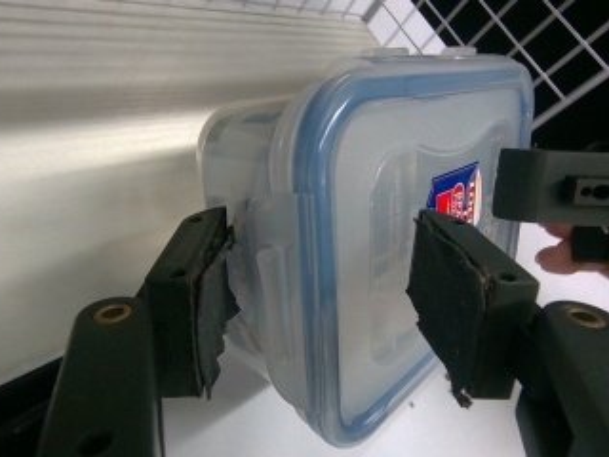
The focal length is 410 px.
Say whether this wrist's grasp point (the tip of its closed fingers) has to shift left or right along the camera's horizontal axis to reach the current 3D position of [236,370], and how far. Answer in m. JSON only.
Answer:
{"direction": "left", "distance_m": 0.031}

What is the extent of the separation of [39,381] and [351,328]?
0.205ft

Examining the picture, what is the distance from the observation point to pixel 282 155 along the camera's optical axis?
7.9 cm

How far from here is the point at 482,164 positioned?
139 millimetres

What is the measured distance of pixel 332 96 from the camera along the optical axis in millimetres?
78

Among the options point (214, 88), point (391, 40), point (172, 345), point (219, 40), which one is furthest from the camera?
point (391, 40)

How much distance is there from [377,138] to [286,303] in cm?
4.1

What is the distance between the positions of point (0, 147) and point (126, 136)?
4.4 cm

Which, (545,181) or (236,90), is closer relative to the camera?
(545,181)

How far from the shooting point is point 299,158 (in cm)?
7.8

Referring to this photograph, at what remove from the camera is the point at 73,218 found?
5.37 inches

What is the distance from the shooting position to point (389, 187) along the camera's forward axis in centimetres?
9.7

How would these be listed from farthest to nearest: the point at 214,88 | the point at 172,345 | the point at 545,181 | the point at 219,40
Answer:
1. the point at 219,40
2. the point at 214,88
3. the point at 545,181
4. the point at 172,345

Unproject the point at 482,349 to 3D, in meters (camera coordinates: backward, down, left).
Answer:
(-0.071, 0.020, -0.030)

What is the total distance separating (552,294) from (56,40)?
14.17 inches

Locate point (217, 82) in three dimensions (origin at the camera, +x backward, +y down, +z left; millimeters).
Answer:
(-211, -75, 45)

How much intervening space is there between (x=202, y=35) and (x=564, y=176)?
0.621ft

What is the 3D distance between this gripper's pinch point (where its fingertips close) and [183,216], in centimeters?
7.2

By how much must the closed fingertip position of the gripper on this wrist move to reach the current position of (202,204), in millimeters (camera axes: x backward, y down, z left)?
(-56, -16, 47)

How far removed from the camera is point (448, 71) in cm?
10.6

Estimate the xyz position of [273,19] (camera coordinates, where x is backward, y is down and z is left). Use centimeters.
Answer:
(-27.1, -13.8, 2.1)

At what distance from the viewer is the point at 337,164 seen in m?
0.082

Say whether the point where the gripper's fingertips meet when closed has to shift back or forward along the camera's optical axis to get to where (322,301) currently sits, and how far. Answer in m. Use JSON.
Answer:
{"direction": "back", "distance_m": 0.026}

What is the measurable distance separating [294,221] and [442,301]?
0.034m

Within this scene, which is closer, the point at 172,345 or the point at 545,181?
the point at 172,345

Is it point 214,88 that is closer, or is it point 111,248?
point 111,248

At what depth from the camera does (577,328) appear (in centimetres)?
6.2
